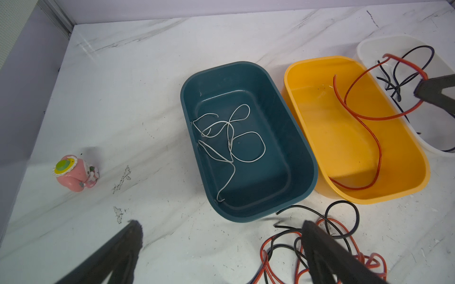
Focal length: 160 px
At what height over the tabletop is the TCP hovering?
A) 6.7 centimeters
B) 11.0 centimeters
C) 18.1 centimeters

C)

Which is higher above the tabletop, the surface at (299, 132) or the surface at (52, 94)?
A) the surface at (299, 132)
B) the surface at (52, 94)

A)

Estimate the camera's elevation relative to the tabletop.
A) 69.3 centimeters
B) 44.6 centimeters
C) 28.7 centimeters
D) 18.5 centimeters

C)

